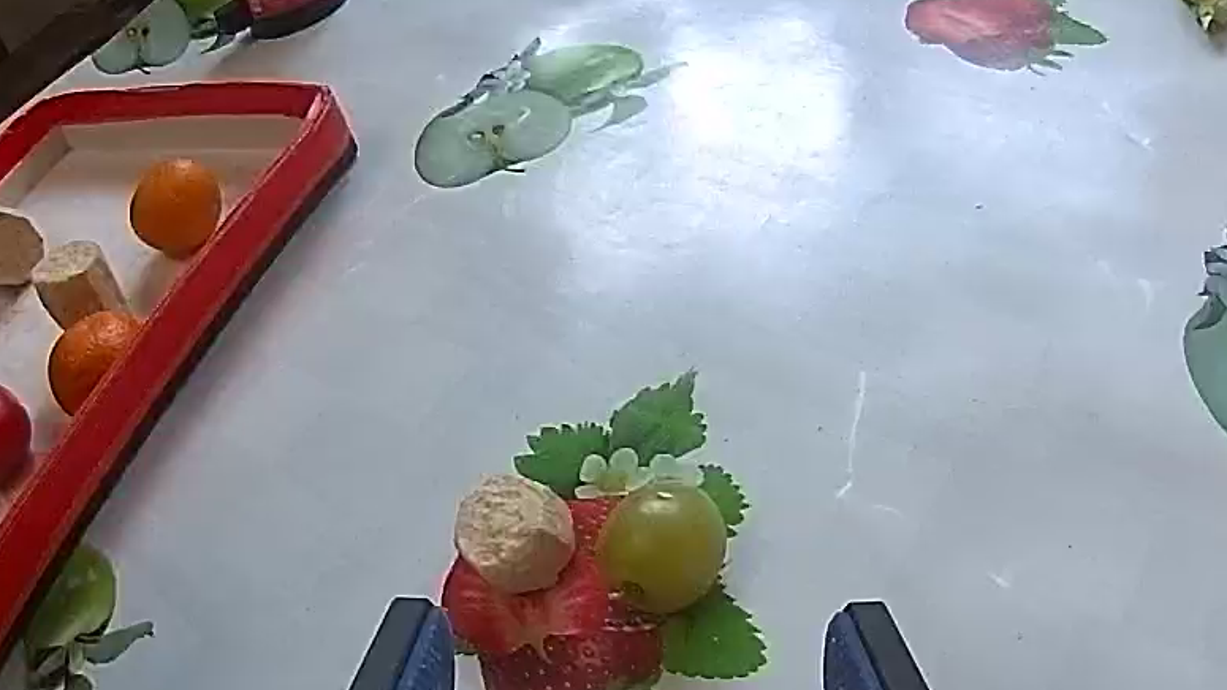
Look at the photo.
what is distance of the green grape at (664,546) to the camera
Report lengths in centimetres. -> About 19.1 centimetres
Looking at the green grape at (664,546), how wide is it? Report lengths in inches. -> About 1.1 inches
